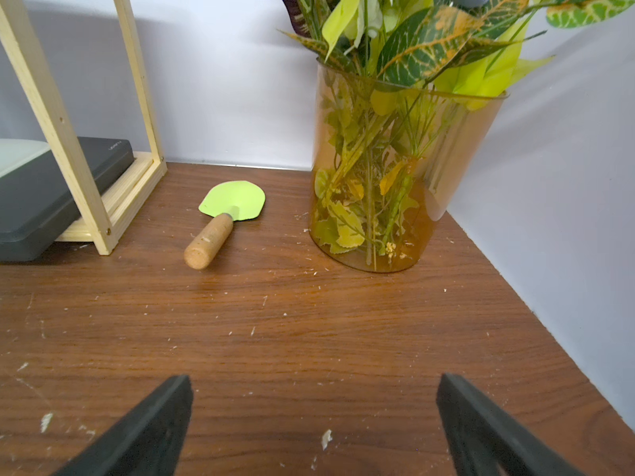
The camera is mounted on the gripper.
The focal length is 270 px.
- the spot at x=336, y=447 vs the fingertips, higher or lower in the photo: Lower
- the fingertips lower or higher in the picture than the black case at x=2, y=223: Lower
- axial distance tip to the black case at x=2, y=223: 13.7 centimetres
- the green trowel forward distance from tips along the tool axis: 27.9 centimetres
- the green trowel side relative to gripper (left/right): Left
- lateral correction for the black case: Left
